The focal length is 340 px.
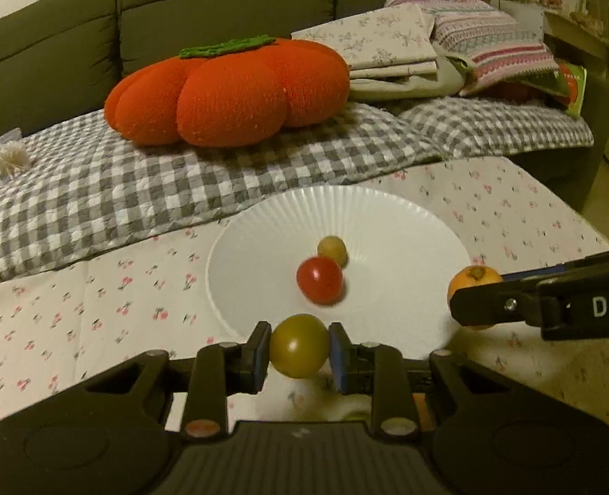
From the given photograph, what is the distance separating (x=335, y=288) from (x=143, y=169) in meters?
0.268

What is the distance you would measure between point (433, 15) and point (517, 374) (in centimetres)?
70.6

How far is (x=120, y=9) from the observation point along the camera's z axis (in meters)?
0.609

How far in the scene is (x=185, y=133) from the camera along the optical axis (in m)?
0.337

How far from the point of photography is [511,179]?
0.406 meters

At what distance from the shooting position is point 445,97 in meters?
0.561

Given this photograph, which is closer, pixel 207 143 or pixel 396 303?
pixel 396 303

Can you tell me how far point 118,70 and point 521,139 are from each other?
93.1cm

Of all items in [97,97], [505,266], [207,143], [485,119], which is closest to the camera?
[505,266]

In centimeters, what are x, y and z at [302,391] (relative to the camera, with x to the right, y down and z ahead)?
(-0.1, 9.8, 21.2)

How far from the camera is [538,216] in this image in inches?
13.74

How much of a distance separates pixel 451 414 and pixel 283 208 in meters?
0.275

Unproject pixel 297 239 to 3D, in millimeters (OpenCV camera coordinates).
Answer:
(-6, -8, 312)

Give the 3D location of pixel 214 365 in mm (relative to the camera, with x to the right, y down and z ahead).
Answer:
(-26, 34, 89)

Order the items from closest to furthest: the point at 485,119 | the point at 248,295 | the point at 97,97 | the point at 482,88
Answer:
the point at 248,295 < the point at 485,119 < the point at 482,88 < the point at 97,97

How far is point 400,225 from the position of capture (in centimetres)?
30.9

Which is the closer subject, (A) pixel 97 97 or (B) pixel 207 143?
(B) pixel 207 143

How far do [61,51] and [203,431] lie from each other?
37.08 inches

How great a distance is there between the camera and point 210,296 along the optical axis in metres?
0.230

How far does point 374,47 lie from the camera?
555 mm

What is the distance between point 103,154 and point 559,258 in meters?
0.583

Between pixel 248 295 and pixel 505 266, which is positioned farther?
pixel 505 266

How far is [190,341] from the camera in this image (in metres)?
0.246
